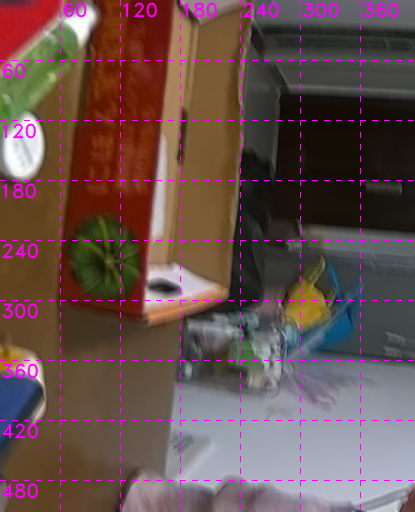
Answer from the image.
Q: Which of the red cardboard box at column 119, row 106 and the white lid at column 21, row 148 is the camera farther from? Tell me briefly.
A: The red cardboard box lies farther out.
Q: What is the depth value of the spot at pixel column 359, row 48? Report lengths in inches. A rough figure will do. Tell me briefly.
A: Somewhere near 151 in.
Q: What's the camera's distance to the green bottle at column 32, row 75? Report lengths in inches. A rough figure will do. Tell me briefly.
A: The depth is 12 in.
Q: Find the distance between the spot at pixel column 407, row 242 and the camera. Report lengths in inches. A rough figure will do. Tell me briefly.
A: Depth: 183 in.
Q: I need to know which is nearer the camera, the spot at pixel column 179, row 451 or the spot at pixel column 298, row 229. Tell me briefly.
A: Looks like the spot at pixel column 179, row 451.
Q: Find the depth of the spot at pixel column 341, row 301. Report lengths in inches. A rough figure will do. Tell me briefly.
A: Around 115 in.
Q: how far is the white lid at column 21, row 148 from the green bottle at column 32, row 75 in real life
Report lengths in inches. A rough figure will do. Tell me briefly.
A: ~2 in
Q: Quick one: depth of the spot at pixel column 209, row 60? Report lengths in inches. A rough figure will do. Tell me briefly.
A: 24 in, roughly.
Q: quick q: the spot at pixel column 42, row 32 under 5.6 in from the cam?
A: No.
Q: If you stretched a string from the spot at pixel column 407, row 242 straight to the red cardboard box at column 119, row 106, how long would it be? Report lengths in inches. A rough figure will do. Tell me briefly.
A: roughly 181 in
